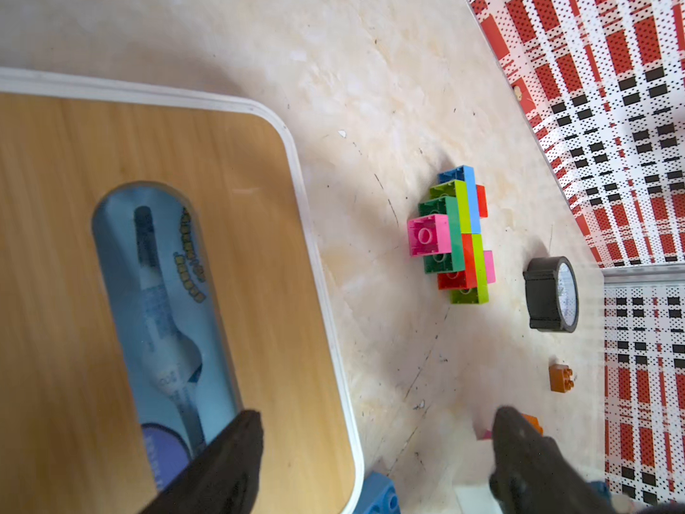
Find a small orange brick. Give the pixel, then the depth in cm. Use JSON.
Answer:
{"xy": [562, 377], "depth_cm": 45.3}

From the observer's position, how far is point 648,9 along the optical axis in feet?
1.254

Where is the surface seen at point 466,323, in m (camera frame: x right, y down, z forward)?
(0.134, 0.066, 0.336)

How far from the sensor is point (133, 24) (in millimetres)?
168

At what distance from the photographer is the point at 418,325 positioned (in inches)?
11.29

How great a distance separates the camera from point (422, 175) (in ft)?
1.015

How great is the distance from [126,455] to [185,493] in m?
0.050

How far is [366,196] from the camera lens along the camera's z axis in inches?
10.22

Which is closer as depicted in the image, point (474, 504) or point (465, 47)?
point (474, 504)

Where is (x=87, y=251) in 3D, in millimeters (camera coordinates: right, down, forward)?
(-74, -2, 103)

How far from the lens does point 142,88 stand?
115 mm

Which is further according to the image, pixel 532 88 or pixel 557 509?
pixel 532 88

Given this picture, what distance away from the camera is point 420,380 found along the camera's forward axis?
28.1cm

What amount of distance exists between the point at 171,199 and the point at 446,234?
21.2 centimetres

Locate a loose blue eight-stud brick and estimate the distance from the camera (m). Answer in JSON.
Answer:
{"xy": [376, 505], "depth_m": 0.217}

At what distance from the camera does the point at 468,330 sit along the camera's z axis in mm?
338

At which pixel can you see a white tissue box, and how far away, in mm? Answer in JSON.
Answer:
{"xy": [483, 508], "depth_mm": 141}

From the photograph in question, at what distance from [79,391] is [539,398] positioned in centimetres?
51.1

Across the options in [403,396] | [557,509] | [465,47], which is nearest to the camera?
[557,509]

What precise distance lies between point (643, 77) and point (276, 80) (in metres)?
0.587
